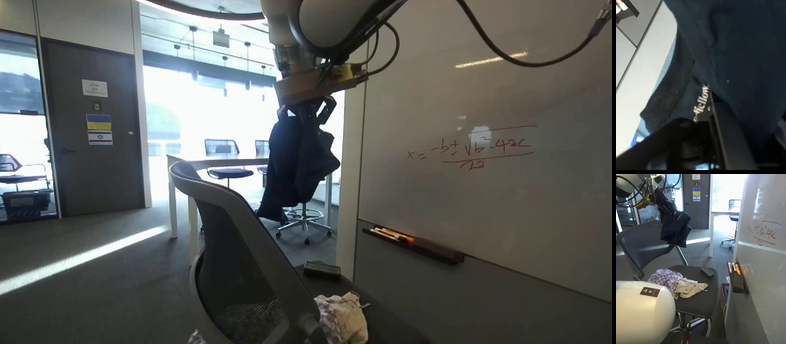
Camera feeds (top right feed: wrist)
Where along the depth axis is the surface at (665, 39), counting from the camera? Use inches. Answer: 30.3 in or so.
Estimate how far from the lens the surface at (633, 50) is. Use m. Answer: It's about 0.651 m away.
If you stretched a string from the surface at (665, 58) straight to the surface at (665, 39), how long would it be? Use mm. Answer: Approximately 62 mm.
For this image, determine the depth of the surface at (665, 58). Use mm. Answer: The camera is 757 mm from the surface at (665, 58).
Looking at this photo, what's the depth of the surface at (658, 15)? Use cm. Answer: It's about 75.7 cm away.
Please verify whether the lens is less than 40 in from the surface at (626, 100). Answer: yes
